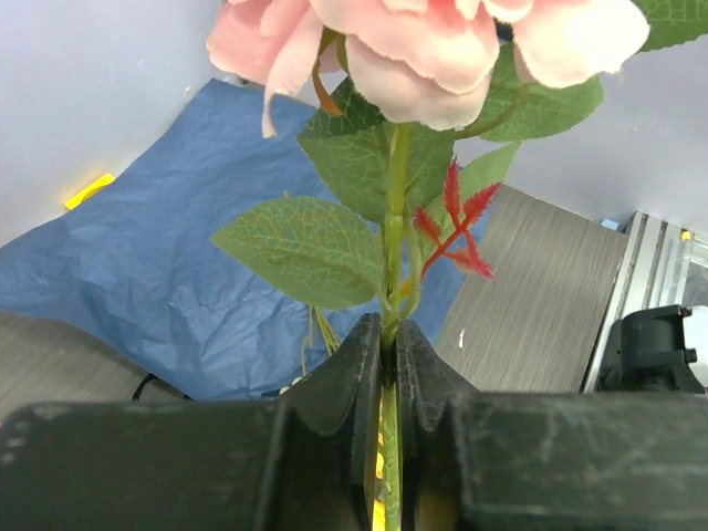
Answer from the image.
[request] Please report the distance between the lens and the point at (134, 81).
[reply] Approximately 73.8 cm.
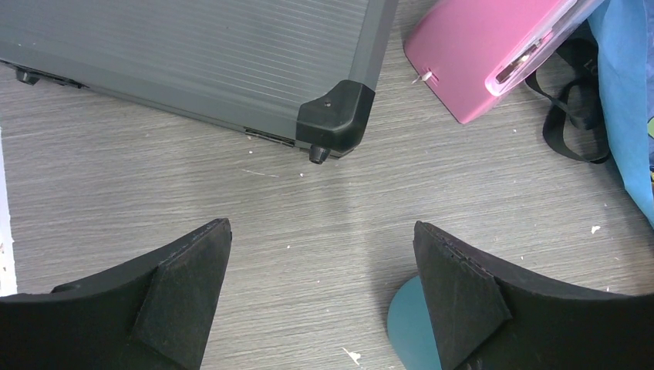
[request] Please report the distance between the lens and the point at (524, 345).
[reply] Approximately 6.7 cm.
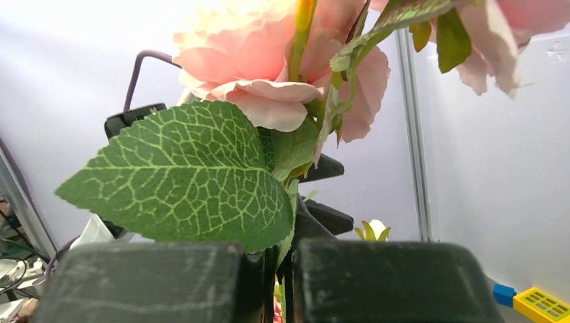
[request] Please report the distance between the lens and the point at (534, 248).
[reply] Approximately 65.6 cm.
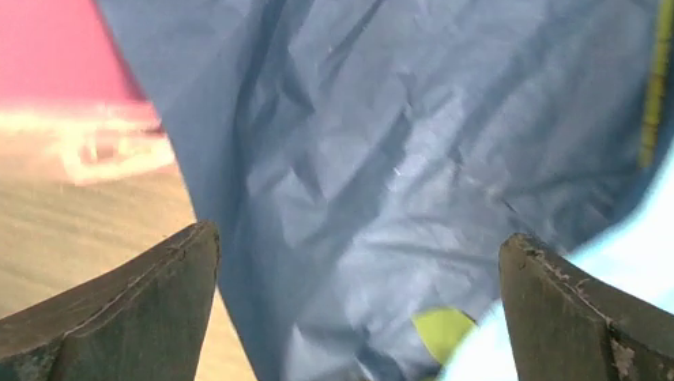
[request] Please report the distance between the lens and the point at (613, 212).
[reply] Approximately 30.8 cm.
